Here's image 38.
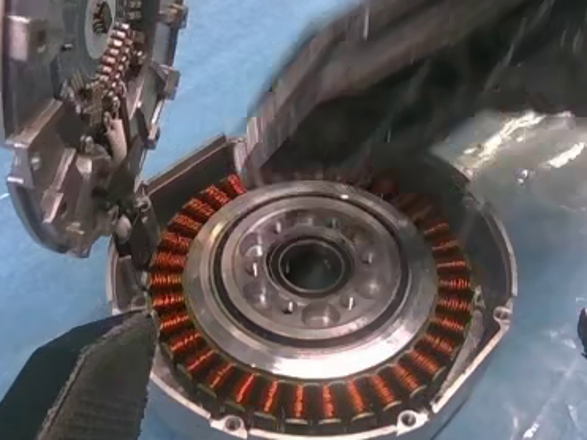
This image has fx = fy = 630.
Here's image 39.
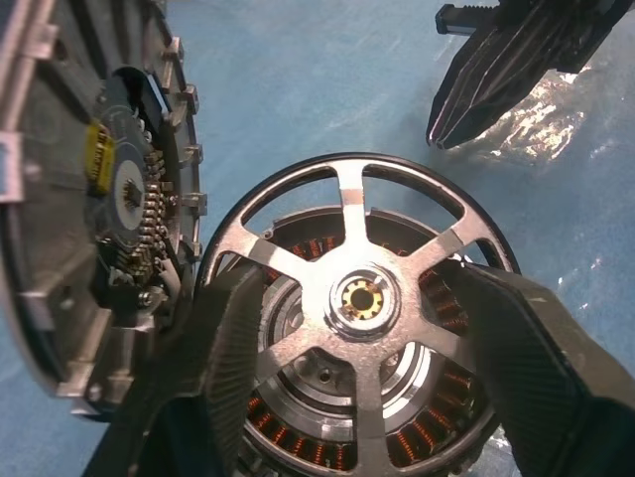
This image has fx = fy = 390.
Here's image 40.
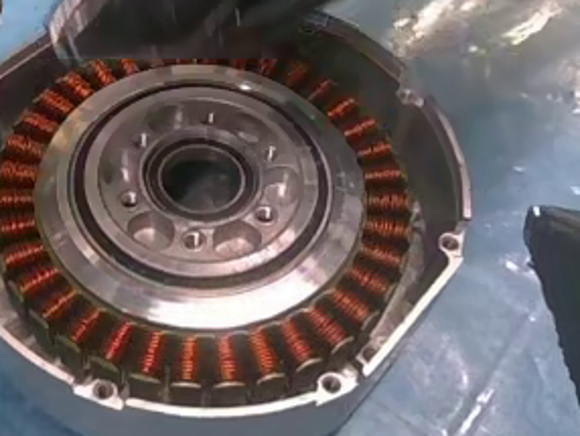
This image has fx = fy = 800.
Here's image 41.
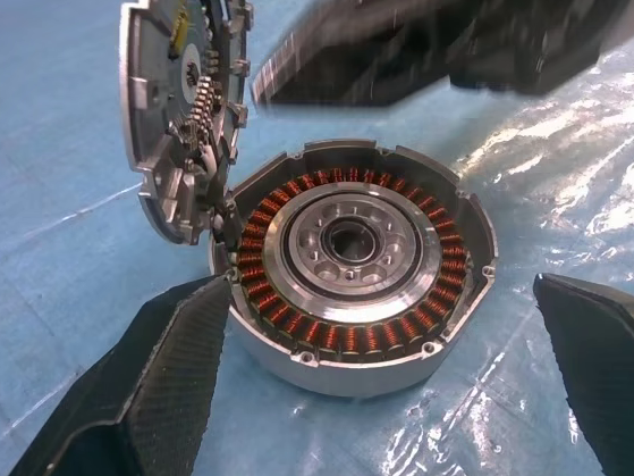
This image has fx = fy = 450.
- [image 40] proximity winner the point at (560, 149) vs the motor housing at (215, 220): The motor housing at (215, 220)
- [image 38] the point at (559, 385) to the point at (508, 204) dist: 65 millimetres
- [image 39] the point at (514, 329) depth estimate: 72 millimetres
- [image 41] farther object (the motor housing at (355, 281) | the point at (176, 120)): The motor housing at (355, 281)
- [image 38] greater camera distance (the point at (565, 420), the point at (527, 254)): The point at (527, 254)
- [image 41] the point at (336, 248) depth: 151 millimetres
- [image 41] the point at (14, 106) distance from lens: 251 millimetres
